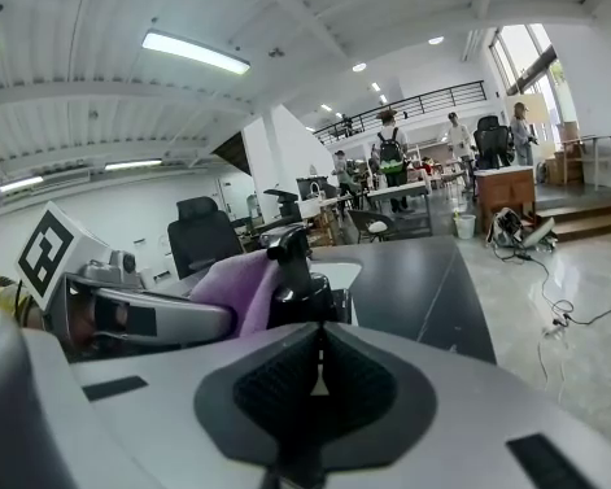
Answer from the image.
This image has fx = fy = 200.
1. From where this photo was taken, how far away is the cloth at column 232, row 284 (m)?
The cloth at column 232, row 284 sits about 0.16 metres away.
2. From where this photo was taken, how far away is the dispenser at column 293, row 274 (m)?
The dispenser at column 293, row 274 sits about 0.14 metres away.
3. From where this photo was taken, how far away is the point at column 187, row 161 (m)?
The point at column 187, row 161 sits about 4.69 metres away.
